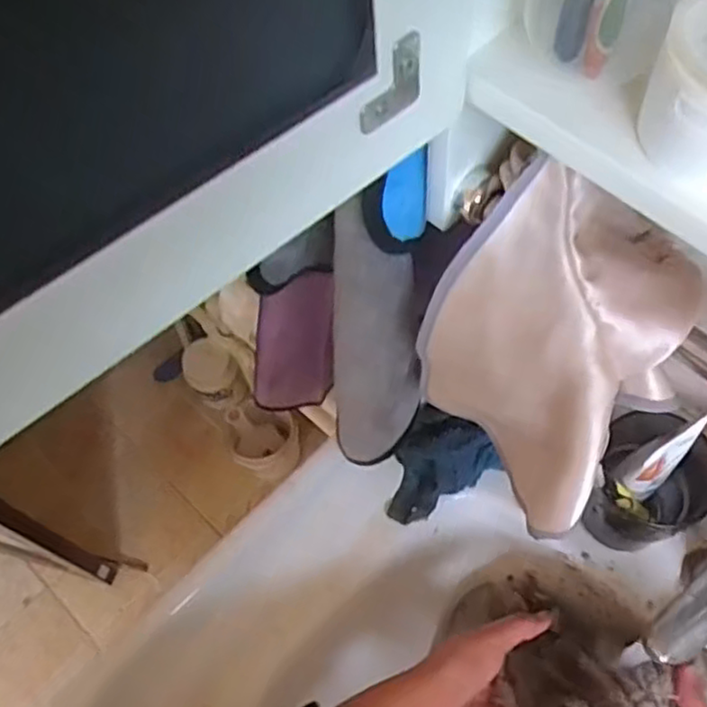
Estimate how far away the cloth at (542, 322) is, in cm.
37.7
